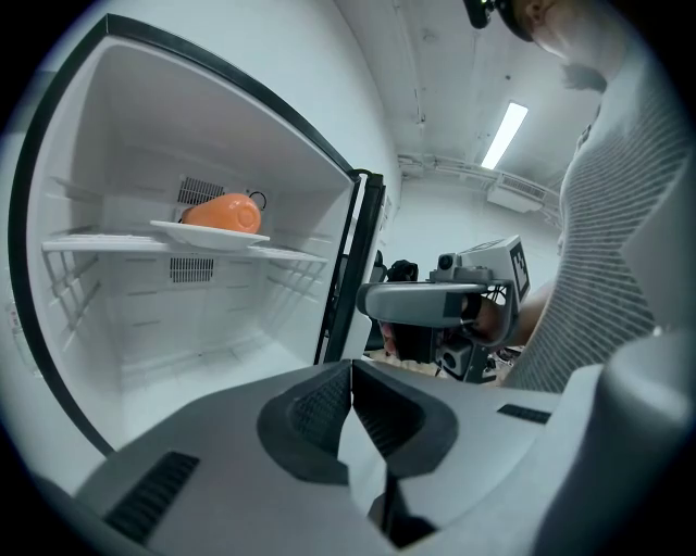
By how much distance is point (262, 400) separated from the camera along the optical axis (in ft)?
0.180

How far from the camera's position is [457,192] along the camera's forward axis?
2750 mm

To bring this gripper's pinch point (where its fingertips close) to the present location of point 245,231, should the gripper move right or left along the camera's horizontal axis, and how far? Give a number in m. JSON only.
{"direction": "left", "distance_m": 0.101}

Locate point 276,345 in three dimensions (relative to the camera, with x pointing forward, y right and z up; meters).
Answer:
(0.378, -0.181, -0.170)

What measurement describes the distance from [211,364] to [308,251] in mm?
309

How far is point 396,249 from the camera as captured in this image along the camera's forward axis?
3.331m

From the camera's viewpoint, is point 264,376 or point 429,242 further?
point 429,242

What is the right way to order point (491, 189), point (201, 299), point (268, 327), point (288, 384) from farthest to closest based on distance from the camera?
point (491, 189) → point (268, 327) → point (201, 299) → point (288, 384)

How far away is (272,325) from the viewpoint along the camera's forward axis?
391 millimetres

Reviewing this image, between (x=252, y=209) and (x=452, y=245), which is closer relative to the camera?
(x=252, y=209)

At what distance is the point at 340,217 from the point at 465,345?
0.884 ft

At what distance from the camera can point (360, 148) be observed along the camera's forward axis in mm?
1302

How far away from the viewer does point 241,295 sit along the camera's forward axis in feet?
1.198

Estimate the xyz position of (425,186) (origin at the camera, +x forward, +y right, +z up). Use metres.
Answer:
(2.984, 1.614, 1.938)

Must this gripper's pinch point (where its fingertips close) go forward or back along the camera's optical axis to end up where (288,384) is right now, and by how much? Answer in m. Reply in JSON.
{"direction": "back", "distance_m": 0.041}

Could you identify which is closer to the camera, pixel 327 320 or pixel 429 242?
pixel 327 320

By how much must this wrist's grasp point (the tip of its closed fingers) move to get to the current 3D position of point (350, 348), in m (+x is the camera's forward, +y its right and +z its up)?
(0.256, -0.003, -0.109)

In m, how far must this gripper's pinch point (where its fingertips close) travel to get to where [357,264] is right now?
0.212

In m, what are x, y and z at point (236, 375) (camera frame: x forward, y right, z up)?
(0.254, -0.216, -0.187)

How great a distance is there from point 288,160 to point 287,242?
0.585 feet

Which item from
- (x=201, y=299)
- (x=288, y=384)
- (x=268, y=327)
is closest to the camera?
(x=288, y=384)

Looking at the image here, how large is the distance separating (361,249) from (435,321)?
214 millimetres

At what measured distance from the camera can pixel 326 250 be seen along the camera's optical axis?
0.306m

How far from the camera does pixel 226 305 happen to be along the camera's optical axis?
33.3 centimetres

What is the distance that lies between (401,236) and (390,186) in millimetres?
1112

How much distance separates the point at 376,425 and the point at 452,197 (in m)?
3.849

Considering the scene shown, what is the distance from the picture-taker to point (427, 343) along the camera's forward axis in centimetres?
15.7
